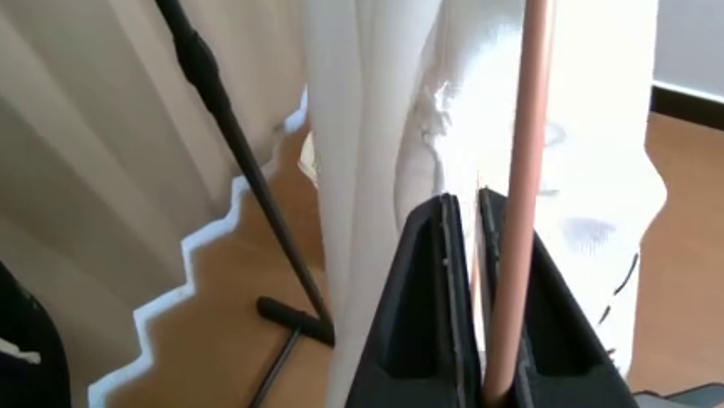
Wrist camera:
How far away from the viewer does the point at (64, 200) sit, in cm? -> 94.8
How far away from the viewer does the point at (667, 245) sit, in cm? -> 119.4
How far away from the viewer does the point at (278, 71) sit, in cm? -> 136.1
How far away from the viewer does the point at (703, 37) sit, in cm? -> 118.6
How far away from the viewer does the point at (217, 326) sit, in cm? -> 125.2
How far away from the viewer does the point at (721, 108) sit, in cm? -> 128.0
